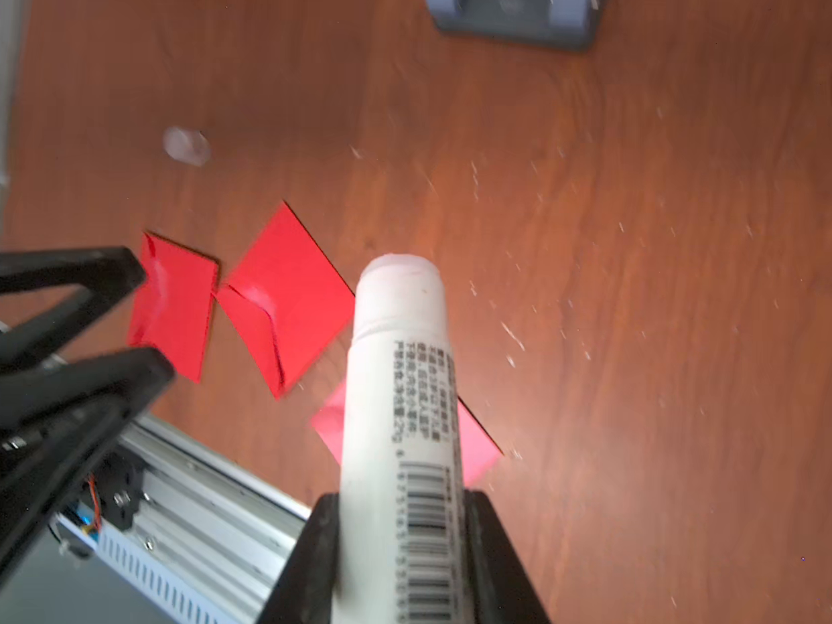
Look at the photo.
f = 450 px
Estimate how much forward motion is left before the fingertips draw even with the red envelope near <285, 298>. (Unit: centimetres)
roughly 25.1 centimetres
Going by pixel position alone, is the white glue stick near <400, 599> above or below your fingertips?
below
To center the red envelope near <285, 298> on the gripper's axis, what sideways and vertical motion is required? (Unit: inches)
left 4.0 inches and down 3.9 inches
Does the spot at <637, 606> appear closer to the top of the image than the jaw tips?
no
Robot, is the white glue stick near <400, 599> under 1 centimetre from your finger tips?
no
